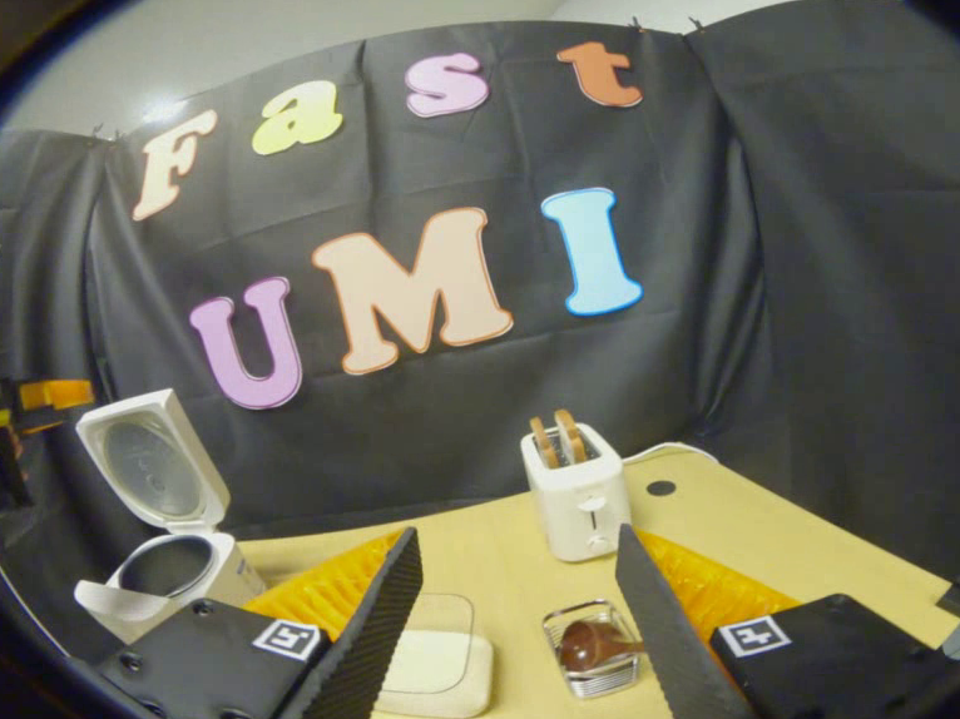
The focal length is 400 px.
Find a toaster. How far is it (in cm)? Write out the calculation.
Location: (577, 495)
Endpoints: (535, 497), (622, 471)
Apparent size = sqrt((622 - 535)^2 + (497 - 471)^2) = 91 px
Real size: about 12.4 cm
Depth = focal length * real size / apparent size = 400 * 12.4 / 91 = 54.5 cm
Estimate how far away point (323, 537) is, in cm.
67.9
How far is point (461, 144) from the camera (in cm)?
75.0
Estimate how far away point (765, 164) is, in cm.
75.6
